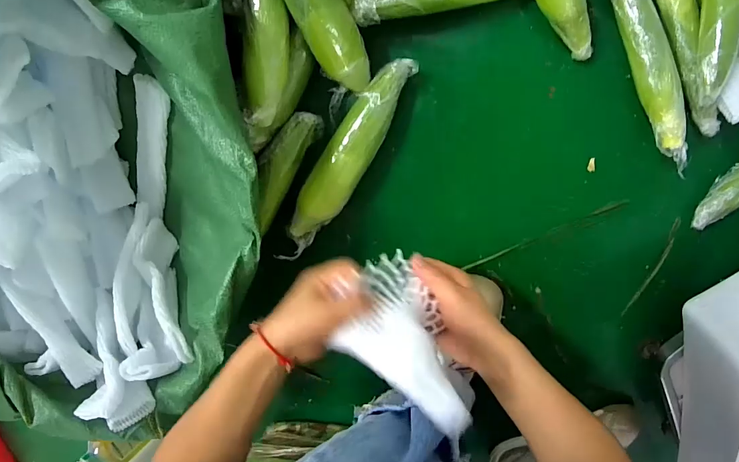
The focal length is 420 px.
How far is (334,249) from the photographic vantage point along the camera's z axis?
54.3cm

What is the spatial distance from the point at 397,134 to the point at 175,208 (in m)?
0.300

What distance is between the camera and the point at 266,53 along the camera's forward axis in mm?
391

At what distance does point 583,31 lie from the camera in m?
0.377

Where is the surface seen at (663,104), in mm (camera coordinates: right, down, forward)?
(338, -130, 368)

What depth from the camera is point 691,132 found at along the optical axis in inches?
16.44

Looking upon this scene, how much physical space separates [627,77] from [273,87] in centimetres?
42.5

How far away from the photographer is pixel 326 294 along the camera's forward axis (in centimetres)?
39.4

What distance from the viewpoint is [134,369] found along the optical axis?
1.340 ft

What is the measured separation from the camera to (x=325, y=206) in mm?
487

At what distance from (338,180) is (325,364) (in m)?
0.269

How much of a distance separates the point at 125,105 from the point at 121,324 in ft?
0.932

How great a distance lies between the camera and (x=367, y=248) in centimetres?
53.0

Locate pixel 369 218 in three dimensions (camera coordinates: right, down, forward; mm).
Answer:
(0, -16, 523)

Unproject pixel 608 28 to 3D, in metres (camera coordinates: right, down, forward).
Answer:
(0.299, -0.237, 0.401)

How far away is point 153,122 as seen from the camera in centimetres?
43.2
